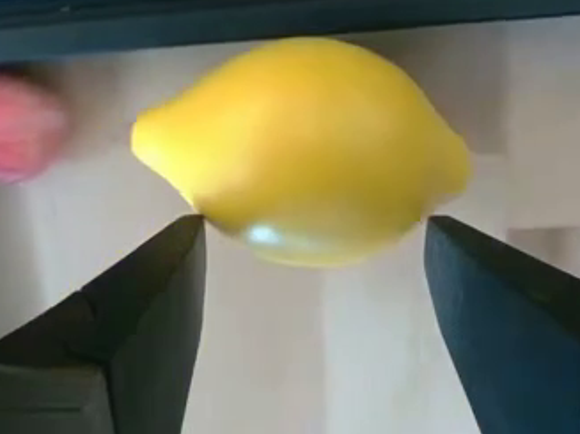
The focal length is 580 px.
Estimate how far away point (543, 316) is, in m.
0.070
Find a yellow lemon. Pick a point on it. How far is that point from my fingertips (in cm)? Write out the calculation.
Where the fingertips would meet: pixel (332, 243), depth ≈ 10.9 cm
Yellow lemon: pixel (304, 146), depth ≈ 9.8 cm
Forward = object depth - fingertip depth = 9.8 - 10.9 = -1.1 cm
Right of the fingertips ≈ -0.6 cm
Down from the fingertips ≈ -1.8 cm
Total distance = sqrt(forward^2 + right^2 + down^2) = sqrt((-1.1)^2 + (-0.6)^2 + (-1.8)^2) = 2.2 cm
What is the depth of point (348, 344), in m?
0.145
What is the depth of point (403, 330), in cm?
14.2
